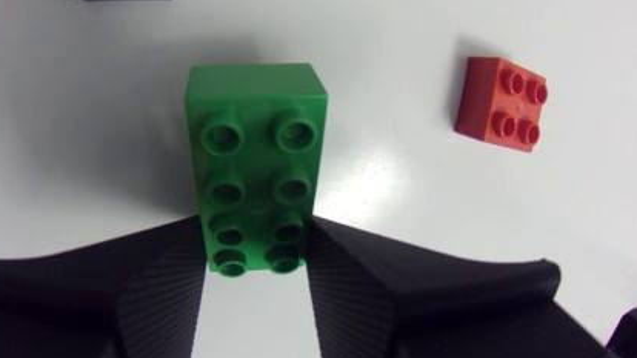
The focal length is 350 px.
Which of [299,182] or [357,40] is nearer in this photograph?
[299,182]

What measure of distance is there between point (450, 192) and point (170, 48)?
0.403ft

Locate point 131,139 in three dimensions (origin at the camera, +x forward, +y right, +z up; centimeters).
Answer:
(10.5, -6.2, 1.2)

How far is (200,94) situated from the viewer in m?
0.07

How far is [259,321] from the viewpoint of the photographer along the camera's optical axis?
0.14 meters

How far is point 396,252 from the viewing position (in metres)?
0.07

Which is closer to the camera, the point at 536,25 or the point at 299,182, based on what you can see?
the point at 299,182

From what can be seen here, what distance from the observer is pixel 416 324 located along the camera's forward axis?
0.05 meters

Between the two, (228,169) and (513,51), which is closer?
(228,169)

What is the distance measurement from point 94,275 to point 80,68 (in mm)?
84

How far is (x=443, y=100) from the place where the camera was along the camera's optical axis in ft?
0.42

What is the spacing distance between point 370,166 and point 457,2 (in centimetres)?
7.4

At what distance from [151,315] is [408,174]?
0.11 metres

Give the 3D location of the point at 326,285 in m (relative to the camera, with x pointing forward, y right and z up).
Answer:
(0.087, 0.003, -0.027)

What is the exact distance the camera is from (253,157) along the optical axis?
8.0cm

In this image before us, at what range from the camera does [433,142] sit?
0.438 ft

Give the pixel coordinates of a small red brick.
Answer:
[502, 103]

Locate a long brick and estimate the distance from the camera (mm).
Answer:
(256, 165), 81 mm

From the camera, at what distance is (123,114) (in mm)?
101
